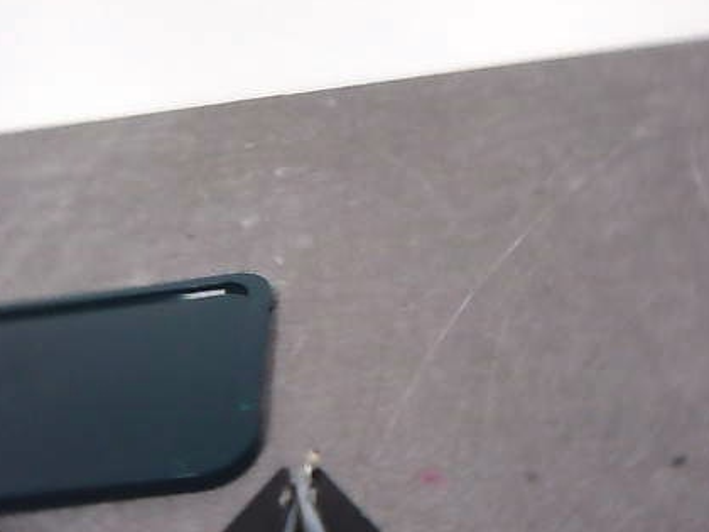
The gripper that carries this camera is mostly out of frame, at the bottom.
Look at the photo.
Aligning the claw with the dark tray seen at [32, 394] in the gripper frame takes 126 millimetres to the left and 83 millimetres down.
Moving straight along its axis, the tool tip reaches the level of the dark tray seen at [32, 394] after 224 millimetres.
